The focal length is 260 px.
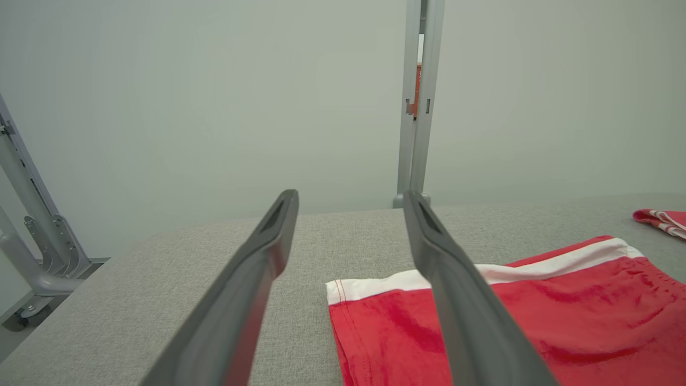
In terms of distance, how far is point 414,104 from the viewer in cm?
64.1

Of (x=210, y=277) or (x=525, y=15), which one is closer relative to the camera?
(x=210, y=277)

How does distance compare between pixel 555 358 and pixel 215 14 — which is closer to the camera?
pixel 555 358

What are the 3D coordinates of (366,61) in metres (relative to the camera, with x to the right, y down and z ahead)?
(0.053, -0.279, 0.593)

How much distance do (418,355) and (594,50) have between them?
32.15 inches

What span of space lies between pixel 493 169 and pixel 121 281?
2.698 ft

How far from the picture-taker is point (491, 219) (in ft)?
1.28

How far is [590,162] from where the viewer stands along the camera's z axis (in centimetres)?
73.2

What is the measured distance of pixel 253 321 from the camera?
2.61 inches

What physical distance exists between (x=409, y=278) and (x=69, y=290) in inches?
35.78

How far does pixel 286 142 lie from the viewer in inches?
26.05

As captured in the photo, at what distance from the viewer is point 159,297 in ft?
0.92

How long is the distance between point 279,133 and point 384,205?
0.35 m

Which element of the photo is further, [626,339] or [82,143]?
[82,143]

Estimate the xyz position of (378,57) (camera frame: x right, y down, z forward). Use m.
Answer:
(0.080, -0.288, 0.590)

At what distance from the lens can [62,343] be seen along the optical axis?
0.774ft

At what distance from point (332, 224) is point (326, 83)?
1.195ft

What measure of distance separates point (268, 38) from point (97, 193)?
2.059 feet

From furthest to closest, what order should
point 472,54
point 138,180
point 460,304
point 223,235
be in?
1. point 138,180
2. point 472,54
3. point 223,235
4. point 460,304

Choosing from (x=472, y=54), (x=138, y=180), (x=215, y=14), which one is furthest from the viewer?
(x=138, y=180)

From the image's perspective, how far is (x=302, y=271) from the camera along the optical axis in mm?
301

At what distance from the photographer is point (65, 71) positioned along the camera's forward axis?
556mm

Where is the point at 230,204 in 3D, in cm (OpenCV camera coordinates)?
(-31.2, 5.7, 72.7)
